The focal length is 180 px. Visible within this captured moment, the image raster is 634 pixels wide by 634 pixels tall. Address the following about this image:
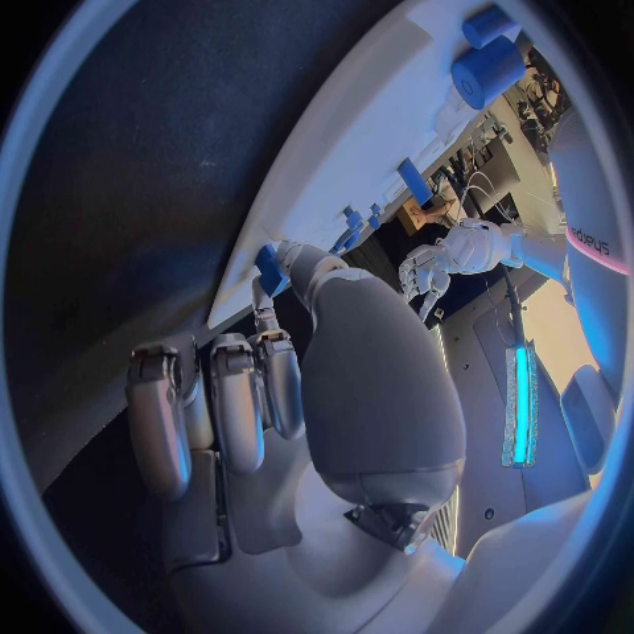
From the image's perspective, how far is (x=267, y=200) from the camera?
8.3cm

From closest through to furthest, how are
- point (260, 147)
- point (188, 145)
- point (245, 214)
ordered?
point (188, 145) → point (260, 147) → point (245, 214)

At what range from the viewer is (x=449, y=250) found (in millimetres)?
331

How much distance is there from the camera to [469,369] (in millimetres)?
1532

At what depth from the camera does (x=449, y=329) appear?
7.411 feet

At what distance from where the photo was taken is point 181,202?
52 mm

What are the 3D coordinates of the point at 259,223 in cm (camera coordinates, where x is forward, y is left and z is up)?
(9.4, 3.0, 4.3)

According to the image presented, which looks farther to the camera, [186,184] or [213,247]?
[213,247]

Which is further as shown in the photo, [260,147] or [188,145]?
[260,147]

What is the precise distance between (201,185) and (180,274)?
0.154 feet

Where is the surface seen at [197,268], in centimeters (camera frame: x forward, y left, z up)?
(9.2, 6.9, 2.3)

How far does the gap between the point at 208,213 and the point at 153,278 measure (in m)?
0.038

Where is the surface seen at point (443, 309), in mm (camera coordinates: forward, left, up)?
(2468, -2148, 100)

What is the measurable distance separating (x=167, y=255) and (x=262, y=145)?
58 mm

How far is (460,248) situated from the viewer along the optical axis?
0.310 meters

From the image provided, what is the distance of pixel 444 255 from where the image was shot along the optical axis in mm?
338

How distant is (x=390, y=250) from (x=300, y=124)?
264.8cm

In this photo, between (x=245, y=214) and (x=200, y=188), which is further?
(x=245, y=214)

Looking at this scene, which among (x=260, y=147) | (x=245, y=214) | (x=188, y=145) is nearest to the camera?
(x=188, y=145)

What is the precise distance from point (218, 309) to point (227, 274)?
0.163 ft

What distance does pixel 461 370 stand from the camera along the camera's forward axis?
5.318 ft

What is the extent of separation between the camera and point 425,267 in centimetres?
36.4
